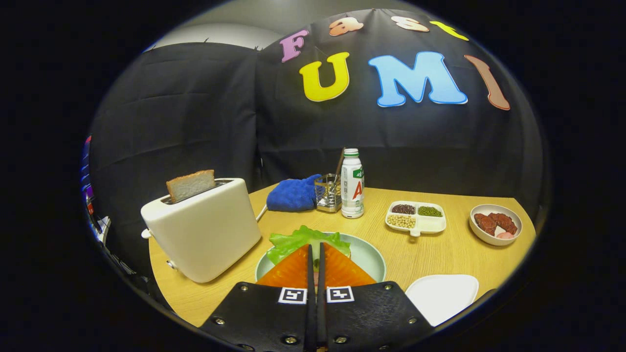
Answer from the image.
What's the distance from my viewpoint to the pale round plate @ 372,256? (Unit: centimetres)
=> approx. 23.6 centimetres
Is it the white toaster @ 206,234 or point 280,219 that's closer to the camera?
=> the white toaster @ 206,234
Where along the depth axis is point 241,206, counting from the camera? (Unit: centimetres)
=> approx. 28.3 centimetres
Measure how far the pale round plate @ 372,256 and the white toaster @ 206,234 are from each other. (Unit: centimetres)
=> approx. 28.1 centimetres
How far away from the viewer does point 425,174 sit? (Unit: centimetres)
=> approx. 50.7 centimetres
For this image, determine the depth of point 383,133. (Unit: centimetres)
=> approx. 56.2 centimetres
